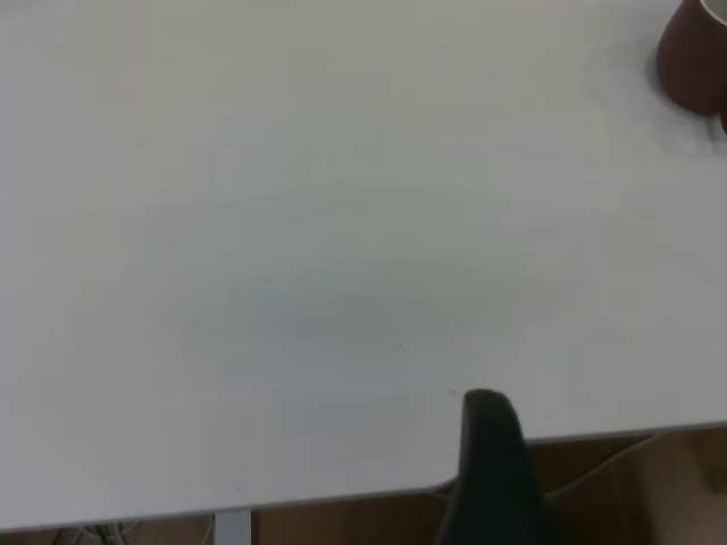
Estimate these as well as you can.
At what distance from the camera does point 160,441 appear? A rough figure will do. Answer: 46 centimetres
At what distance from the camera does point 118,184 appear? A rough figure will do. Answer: 55 centimetres
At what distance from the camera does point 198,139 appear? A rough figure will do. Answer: 56 centimetres
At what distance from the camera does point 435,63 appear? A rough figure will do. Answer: 59 centimetres
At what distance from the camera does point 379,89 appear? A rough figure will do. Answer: 58 centimetres
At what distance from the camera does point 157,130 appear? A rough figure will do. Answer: 57 centimetres
